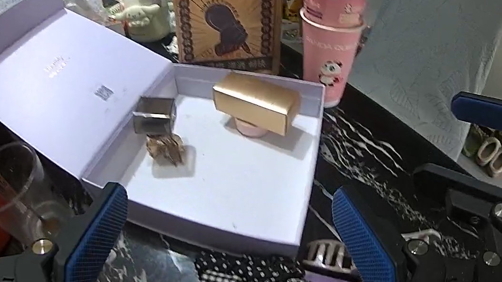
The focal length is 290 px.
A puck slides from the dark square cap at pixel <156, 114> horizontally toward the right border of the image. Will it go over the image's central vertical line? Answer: Yes.
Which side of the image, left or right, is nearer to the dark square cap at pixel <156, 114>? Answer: Left.
